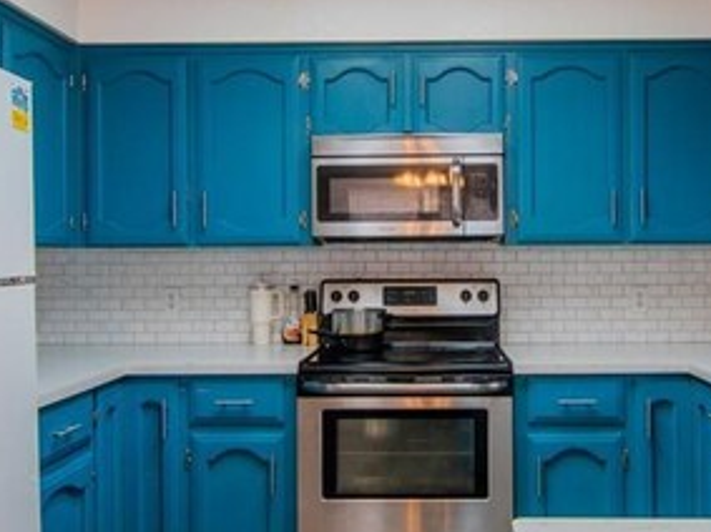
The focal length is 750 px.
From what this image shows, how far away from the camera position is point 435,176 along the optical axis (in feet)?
9.80

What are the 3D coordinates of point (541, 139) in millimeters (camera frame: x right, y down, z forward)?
(770, -521, 2994)

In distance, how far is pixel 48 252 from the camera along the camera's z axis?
347cm

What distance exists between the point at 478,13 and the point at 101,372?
1987mm

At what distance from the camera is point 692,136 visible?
2.95 meters

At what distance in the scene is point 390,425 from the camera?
2.74 metres

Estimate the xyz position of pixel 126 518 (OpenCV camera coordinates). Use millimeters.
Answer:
(-824, 925, 2886)

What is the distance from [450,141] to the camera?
9.81 ft

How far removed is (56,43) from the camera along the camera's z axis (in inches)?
120

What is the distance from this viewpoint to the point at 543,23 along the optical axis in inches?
117

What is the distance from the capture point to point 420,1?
3026 mm

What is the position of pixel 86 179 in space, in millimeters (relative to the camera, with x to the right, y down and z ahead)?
(-1087, -361, 3194)

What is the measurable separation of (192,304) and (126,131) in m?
0.80

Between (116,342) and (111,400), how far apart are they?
0.71 m

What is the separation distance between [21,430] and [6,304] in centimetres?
31

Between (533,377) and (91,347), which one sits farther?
(91,347)

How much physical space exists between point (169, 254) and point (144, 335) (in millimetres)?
373

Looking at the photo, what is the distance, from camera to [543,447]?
8.92ft

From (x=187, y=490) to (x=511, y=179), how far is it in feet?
5.68
